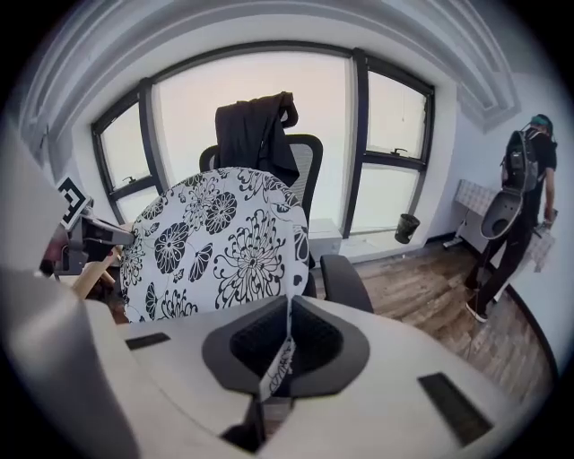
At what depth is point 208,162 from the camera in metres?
0.513

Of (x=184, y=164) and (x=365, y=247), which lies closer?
(x=184, y=164)

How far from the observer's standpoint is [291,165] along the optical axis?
0.450 m

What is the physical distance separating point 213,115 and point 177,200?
100.7 cm

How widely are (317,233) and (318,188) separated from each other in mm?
392

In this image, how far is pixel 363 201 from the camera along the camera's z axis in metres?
1.208

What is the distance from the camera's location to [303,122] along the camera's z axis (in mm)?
833

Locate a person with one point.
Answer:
(518, 253)

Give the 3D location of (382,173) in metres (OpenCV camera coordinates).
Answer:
(0.870, -0.532, 1.060)

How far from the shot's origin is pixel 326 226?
1.100 m

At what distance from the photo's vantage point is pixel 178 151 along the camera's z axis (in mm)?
855

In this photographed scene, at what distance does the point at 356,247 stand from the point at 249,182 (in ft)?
4.205

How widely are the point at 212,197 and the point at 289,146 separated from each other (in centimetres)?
37.4

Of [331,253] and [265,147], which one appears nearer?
[265,147]

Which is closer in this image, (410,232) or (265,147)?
(265,147)

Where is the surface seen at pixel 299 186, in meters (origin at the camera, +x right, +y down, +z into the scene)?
(0.038, -0.161, 0.485)

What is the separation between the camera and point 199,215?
7.96 inches

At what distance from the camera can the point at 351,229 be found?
4.537 ft

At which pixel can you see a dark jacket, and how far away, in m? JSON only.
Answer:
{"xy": [256, 126], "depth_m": 0.444}
